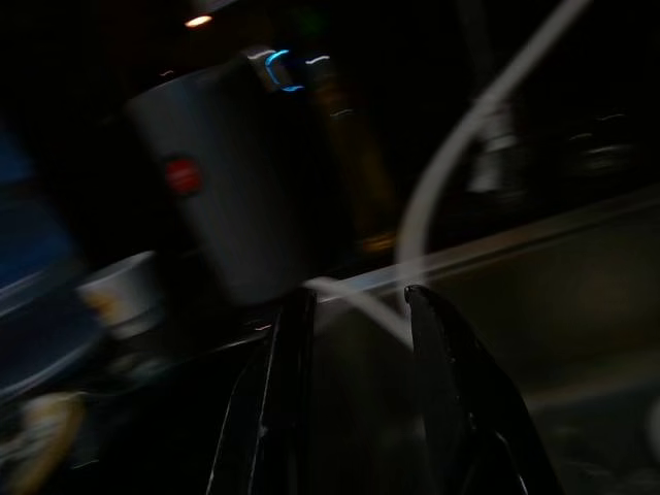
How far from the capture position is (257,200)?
41.4 cm

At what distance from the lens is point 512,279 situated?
1.326ft

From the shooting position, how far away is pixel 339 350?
1.294 feet

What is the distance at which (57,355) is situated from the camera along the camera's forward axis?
17.64 inches

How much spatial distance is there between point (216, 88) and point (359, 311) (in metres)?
0.251

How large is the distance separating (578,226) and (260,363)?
0.423 metres

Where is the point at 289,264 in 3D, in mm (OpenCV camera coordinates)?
(-41, 27, 439)

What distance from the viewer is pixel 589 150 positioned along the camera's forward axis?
0.453 metres

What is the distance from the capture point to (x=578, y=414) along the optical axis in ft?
1.307

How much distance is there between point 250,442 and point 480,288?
383 millimetres

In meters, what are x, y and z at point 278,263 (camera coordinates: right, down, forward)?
(-0.051, 0.026, 0.435)

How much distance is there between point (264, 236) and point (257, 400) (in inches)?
14.21

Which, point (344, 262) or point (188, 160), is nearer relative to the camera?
point (188, 160)

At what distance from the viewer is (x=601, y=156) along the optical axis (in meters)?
0.447

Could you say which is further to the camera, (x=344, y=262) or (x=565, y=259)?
(x=344, y=262)

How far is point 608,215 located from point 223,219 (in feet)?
1.242

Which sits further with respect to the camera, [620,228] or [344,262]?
[344,262]

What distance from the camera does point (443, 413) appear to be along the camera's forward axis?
0.245 ft

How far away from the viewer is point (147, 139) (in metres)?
0.411

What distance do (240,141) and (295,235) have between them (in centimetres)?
11.1

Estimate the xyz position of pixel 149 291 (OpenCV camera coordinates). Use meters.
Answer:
(-0.203, 0.060, 0.471)
